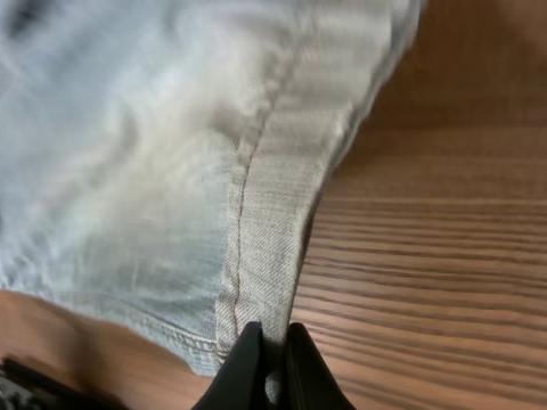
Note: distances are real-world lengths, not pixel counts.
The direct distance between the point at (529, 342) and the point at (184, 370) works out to 26 centimeters.
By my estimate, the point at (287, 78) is 22 centimeters from the camera.
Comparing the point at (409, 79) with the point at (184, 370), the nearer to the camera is the point at (409, 79).
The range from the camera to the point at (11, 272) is 45 centimeters.
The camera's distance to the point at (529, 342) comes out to 18 centimeters.
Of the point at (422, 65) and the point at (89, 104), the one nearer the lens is the point at (422, 65).
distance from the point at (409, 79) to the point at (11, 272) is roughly 49 centimeters
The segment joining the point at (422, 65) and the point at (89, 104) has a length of 27 centimeters.
